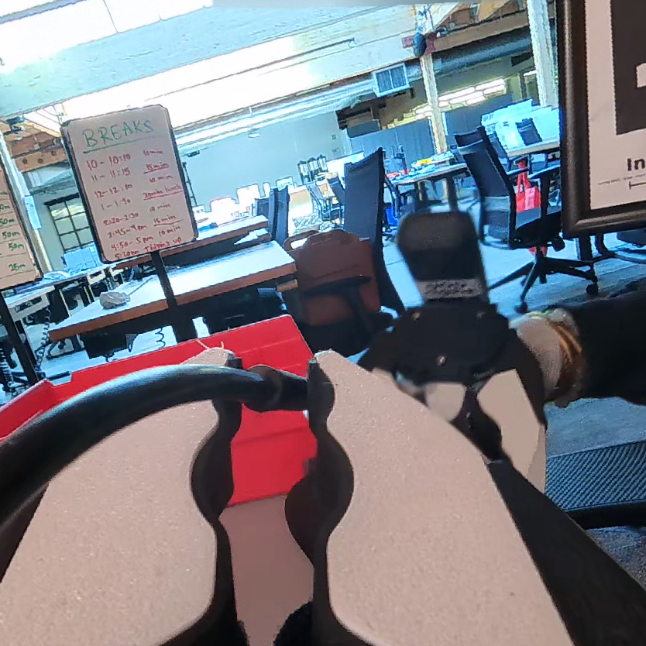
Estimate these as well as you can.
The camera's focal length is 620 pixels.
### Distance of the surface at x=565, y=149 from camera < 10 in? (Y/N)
N.

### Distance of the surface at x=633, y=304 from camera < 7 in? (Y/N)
N.

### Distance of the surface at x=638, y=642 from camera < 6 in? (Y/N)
Y.

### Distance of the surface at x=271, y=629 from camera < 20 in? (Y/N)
Y.

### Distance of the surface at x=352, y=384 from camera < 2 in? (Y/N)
N.

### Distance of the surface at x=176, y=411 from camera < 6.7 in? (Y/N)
Y.

